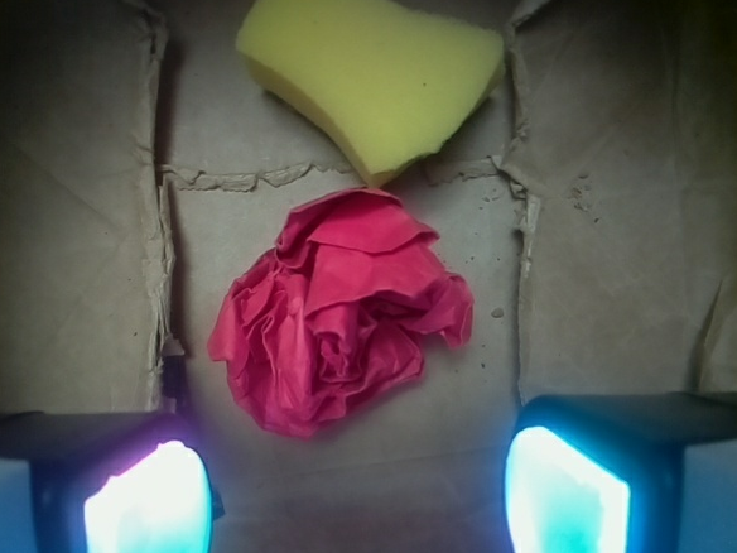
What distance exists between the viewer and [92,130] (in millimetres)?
111

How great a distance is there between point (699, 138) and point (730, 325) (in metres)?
0.056

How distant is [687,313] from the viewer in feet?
0.419

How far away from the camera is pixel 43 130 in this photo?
110mm

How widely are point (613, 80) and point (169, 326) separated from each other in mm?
145

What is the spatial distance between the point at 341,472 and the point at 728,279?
13.0cm

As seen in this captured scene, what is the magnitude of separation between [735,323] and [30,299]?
0.674ft

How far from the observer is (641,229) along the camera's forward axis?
127 mm

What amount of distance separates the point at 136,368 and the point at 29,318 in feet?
0.118

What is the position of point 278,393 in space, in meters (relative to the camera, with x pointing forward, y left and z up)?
(0.087, 0.019, -0.025)

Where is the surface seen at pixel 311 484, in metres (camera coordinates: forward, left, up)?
(0.117, 0.016, -0.060)

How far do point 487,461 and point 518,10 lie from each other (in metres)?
0.126

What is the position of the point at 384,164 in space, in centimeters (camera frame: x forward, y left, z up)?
(9.6, -0.4, 2.5)

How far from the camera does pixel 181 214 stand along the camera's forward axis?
115mm

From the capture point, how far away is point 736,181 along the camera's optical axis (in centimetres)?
12.0

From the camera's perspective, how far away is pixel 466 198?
0.406ft

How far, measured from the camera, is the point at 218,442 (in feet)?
0.379

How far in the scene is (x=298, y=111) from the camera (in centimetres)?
11.9
